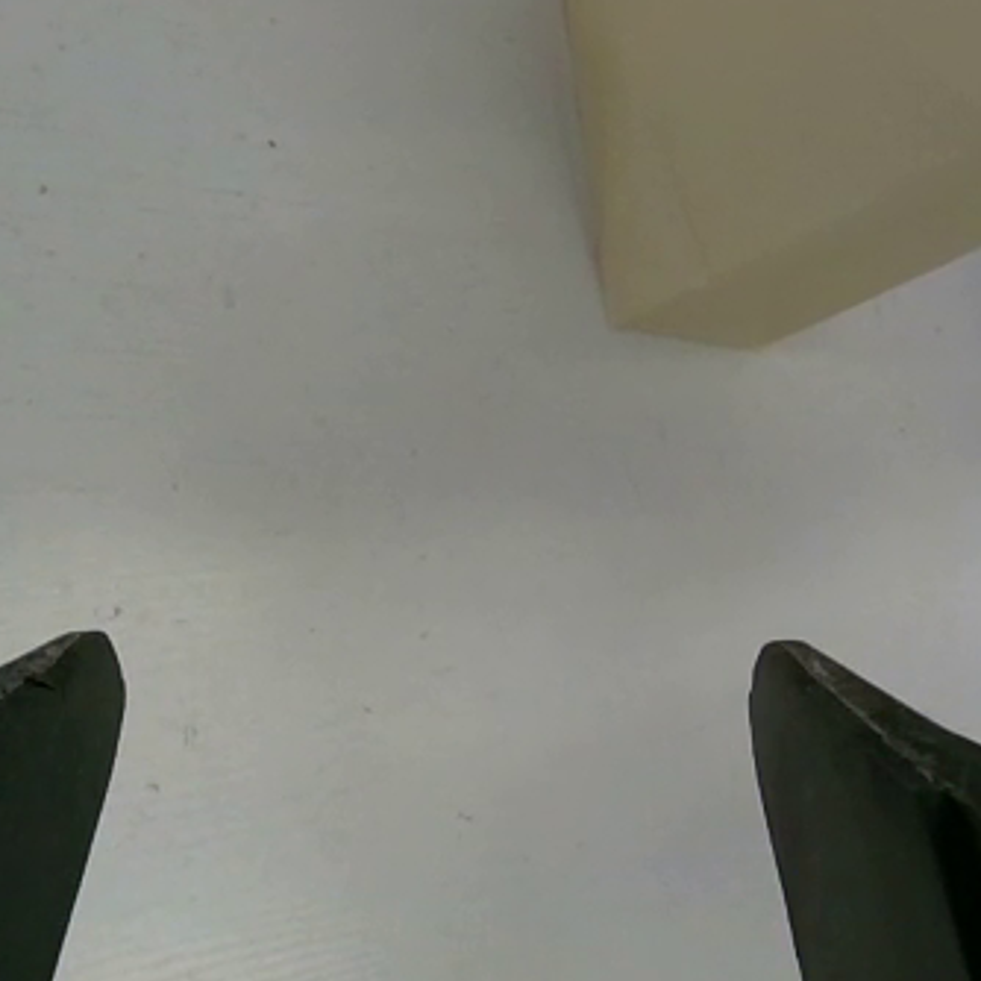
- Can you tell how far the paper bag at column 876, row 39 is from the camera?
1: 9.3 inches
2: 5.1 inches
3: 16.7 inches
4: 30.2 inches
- 3
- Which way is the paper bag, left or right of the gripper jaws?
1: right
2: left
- 1
